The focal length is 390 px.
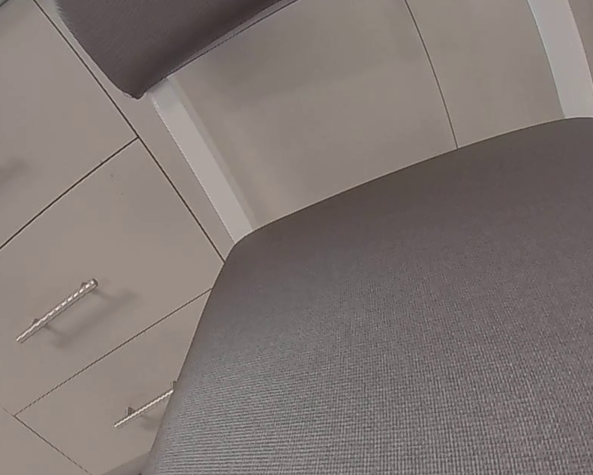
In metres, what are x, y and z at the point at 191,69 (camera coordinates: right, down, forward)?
(-0.110, -0.199, 0.448)

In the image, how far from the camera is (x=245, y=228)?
0.397m

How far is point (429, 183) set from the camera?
0.983ft

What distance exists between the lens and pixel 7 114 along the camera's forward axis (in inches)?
15.00

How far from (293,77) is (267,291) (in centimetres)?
32.2

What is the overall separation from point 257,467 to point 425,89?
0.537 meters

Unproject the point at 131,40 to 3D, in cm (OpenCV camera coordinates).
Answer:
(-12.3, -17.0, 30.5)

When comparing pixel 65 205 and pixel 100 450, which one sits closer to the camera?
pixel 65 205

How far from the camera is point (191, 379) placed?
217 millimetres

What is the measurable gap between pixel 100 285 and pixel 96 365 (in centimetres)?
14.0

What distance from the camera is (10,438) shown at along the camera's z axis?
498mm

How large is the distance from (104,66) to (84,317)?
1.122 ft

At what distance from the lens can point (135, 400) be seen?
1.843 feet

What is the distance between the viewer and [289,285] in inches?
10.22

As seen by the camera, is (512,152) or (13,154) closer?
(512,152)

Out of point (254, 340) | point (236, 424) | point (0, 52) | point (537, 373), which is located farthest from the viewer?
point (0, 52)

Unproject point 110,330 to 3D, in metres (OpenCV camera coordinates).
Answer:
(-0.266, 0.125, 0.509)

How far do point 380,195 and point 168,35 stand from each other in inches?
8.15

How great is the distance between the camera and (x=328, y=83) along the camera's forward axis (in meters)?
0.504

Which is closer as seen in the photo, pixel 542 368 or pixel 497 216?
pixel 542 368

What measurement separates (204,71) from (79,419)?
22.18 inches

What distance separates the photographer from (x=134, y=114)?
0.438m

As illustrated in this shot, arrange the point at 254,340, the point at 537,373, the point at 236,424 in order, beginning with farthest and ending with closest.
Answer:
the point at 254,340
the point at 236,424
the point at 537,373
